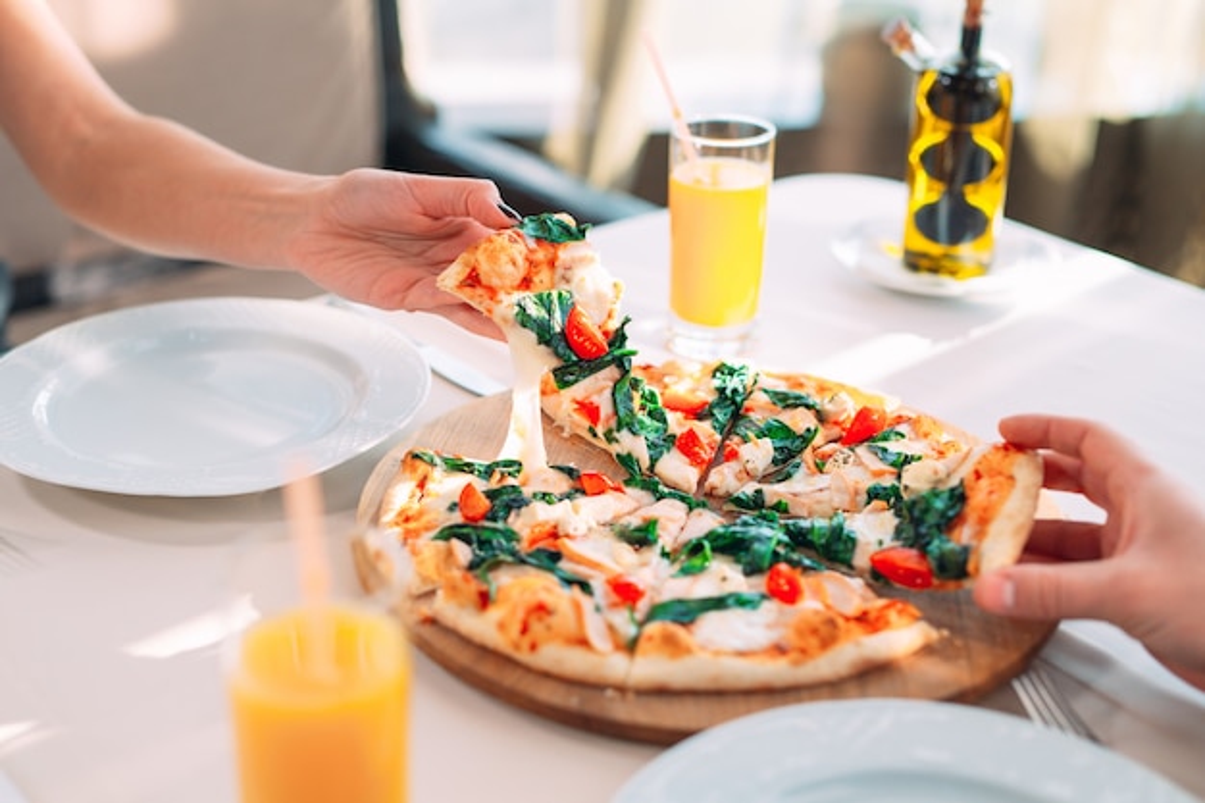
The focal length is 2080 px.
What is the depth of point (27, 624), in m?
0.990
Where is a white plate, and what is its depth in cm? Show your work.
Pixel: (892, 272)
Endpoints: (834, 255), (1050, 266)
Apparent size = √((1050 − 834)² + (266 − 255)²) = 216 px
Actual size ≈ 14.7 cm
Depth = focal length × actual size ÷ apparent size = 2080 × 14.7 ÷ 216 = 141.6 cm
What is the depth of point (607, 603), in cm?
97.0
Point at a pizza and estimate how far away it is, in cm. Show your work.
Pixel: (684, 505)
Endpoints: (407, 453), (1013, 557)
Apparent size = √((1013 − 407)² + (557 − 453)²) = 615 px
Actual size ≈ 30.6 cm
Depth = focal length × actual size ÷ apparent size = 2080 × 30.6 ÷ 615 = 103.5 cm
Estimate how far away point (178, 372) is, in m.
1.213
